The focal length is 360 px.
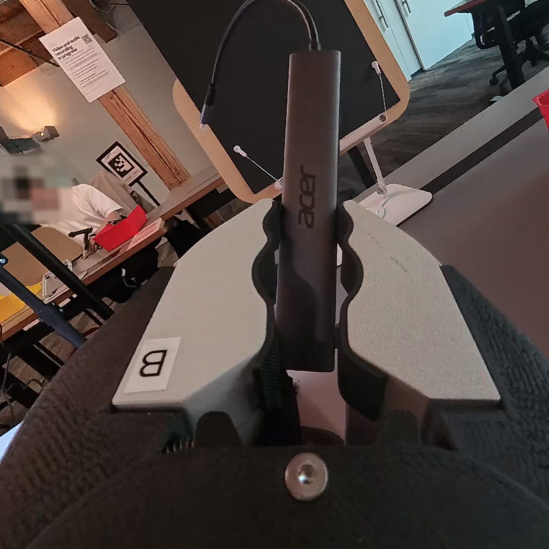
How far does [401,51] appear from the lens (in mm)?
4406

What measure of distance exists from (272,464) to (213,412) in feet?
0.05

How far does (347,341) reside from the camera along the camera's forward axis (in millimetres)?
78

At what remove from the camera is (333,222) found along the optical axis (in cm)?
12.8

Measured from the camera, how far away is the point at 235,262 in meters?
0.10

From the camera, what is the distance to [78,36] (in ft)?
7.34

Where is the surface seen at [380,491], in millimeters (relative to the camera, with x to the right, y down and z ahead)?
(15, 29, 51)

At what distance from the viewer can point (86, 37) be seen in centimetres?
224.2

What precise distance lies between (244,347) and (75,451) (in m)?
0.03

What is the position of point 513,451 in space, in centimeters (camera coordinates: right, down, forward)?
(3.7, 2.6, 5.4)

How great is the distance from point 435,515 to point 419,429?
13 mm

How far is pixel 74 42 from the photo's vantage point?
224.7cm

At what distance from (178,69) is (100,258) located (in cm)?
169.5

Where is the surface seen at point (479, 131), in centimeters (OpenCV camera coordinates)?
(42.9, -29.7, 66.6)

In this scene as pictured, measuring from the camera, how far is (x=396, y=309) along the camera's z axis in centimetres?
8.5

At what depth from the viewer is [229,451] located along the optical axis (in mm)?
57
